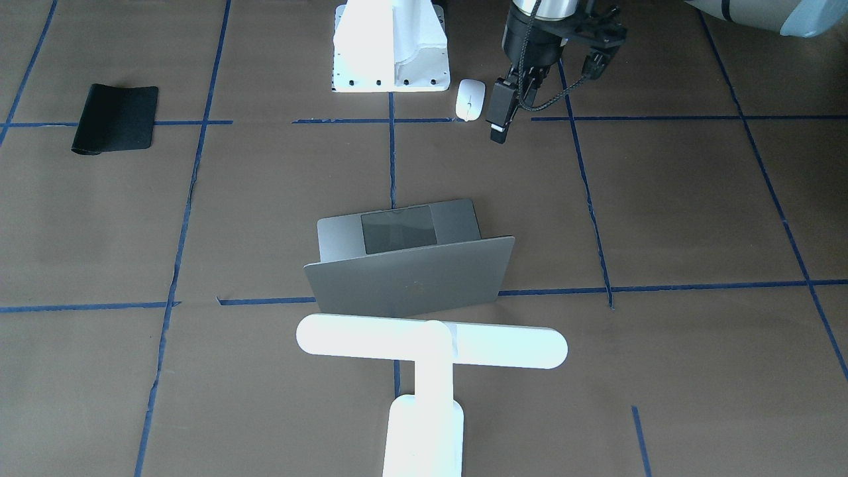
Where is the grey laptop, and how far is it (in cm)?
(424, 260), 66.4 cm
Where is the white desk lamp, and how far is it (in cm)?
(424, 432), 42.2 cm
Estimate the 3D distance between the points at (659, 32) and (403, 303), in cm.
95.9
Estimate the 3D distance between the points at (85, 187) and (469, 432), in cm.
86.3
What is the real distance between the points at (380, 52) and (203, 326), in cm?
66.8
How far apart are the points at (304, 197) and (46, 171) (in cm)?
51.6
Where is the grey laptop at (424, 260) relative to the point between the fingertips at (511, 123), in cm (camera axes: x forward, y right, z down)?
0.6, -12.4, 19.6
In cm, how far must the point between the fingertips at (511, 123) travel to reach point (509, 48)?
12.9
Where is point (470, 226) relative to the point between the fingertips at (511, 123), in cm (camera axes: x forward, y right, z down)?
23.0, -3.7, 14.0
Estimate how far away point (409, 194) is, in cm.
92.2
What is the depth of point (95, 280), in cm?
82.3
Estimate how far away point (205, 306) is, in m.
0.81
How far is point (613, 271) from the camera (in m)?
0.88
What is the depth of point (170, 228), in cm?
87.4
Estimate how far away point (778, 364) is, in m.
0.81
